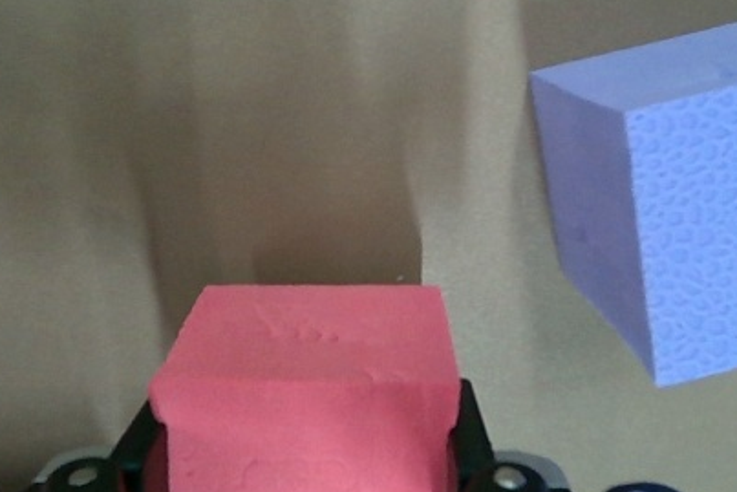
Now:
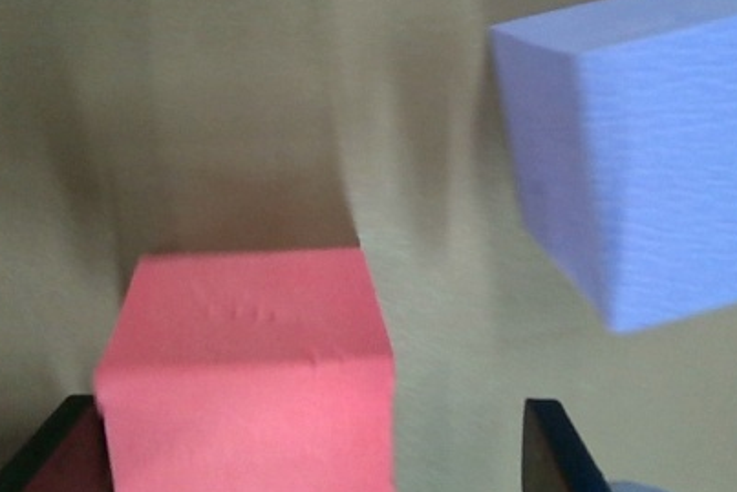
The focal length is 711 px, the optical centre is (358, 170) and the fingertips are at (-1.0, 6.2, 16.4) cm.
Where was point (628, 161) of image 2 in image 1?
[673, 217]
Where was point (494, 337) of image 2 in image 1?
[532, 379]
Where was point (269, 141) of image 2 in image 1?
[312, 184]
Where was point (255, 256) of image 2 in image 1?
[321, 286]
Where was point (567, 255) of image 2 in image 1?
[608, 302]
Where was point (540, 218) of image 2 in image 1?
[579, 263]
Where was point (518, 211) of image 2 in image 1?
[556, 254]
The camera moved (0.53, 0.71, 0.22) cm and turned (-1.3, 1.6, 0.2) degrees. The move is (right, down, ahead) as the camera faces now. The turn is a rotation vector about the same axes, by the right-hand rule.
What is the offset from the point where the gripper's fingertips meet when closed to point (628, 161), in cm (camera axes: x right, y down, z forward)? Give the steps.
In image 1: (673, 217)
Lens distortion: small
Without the rotation = (673, 217) rotated by (1.3, -1.6, -0.2) degrees = (649, 199)
Shift in y = 199 - 161 = 38 px
Pixels from centre = 199 - 170 = 29 px
Depth = (focal length * move down - pixels from centre * move ahead) / shift = (711 * 0.71 - 29 * 0.22) / 38 = (504.81 - 6.38) / 38 = 498.43 / 38 = 13.1 cm
Right of the camera = (x - centre x) * depth / focal length = (628 - 358) * 13.1 / 711 = 5.0 cm
Down from the camera = (y - centre y) * depth / focal length = (161 - 170) * 13.1 / 711 = -0.2 cm
Offset = (right, down, depth) - fingertips = (5.0, -0.2, 13.1) - (-1.0, 6.2, 16.4) = (6.0, -6.4, -3.3) cm
Is that point where the fingertips would close? no
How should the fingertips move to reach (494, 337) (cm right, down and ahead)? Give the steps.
In image 1: (532, 379)
Lens distortion: small
Without the rotation = (532, 379) rotated by (1.3, -1.6, -0.2) degrees = (511, 360)
Shift in y = 360 - 337 = 23 px
Pixels from centre = 360 - 170 = 190 px
Depth = (focal length * move down - pixels from centre * move ahead) / shift = (711 * 0.71 - 190 * 0.22) / 23 = (504.81 - 41.8) / 23 = 463.01 / 23 = 20.1 cm
Right of the camera = (x - centre x) * depth / focal length = (494 - 358) * 20.1 / 711 = 3.8 cm
Down from the camera = (y - centre y) * depth / focal length = (337 - 170) * 20.1 / 711 = 4.7 cm
Offset = (right, down, depth) - fingertips = (3.8, 4.7, 20.1) - (-1.0, 6.2, 16.4) = (4.8, -1.5, 3.7) cm
Is that point where the fingertips would close? no
